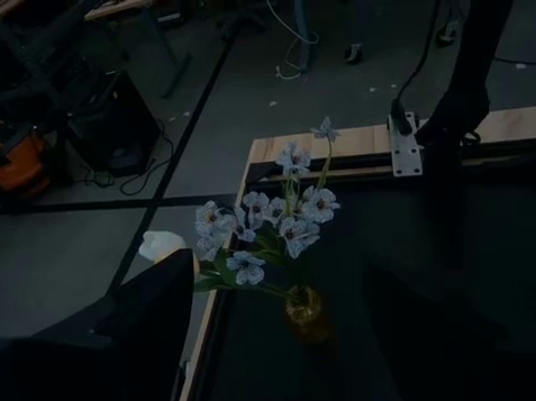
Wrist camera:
Approach-axis distance from fingertips to the amber vase @ (307,319), please. Answer in centimeters.
30.8cm
Is the amber vase @ (307,319) right of the gripper or left of it?
right
In this camera frame, is the amber vase @ (307,319) above or below where the gripper is pointing, i.e. should it move up or down?
down
